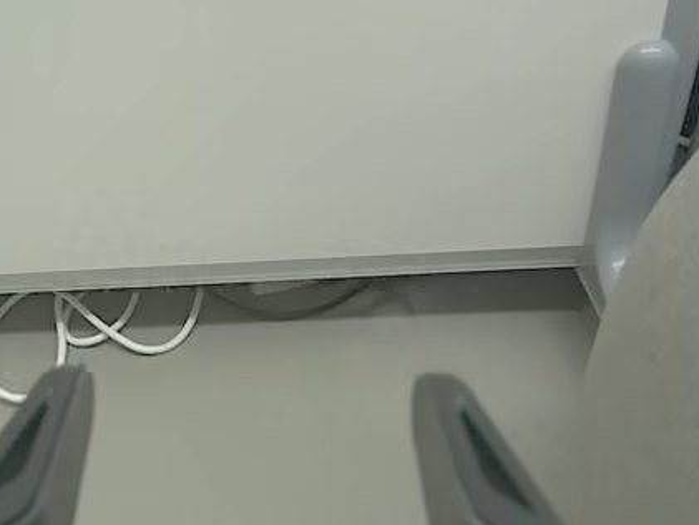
lens-to-point at (x=125, y=83) distance (mm) = 571
the point at (x=125, y=83) to the point at (x=208, y=218) dist (mm) = 122
distance from the point at (x=414, y=341) to the point at (x=55, y=67) (mm) = 357
camera-nearest of the point at (x=65, y=251) and the point at (x=281, y=53) = point at (x=281, y=53)
measured distance the point at (x=65, y=251) to the point at (x=367, y=148) (mm) = 259
